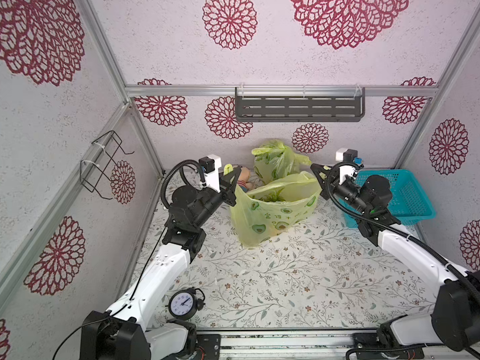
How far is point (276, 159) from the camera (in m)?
0.966
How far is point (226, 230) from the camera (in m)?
1.029
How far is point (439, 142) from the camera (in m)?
0.986
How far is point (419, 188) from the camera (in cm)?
103.5
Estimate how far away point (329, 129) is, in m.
1.115
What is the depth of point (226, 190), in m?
0.631
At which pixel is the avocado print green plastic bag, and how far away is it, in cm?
(274, 160), 96.8 cm
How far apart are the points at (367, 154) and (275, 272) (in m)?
0.738
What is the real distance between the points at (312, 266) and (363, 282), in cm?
18.4
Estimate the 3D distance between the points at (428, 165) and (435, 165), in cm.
2.9
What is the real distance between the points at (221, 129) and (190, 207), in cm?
63.6
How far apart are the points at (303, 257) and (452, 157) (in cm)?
66.2
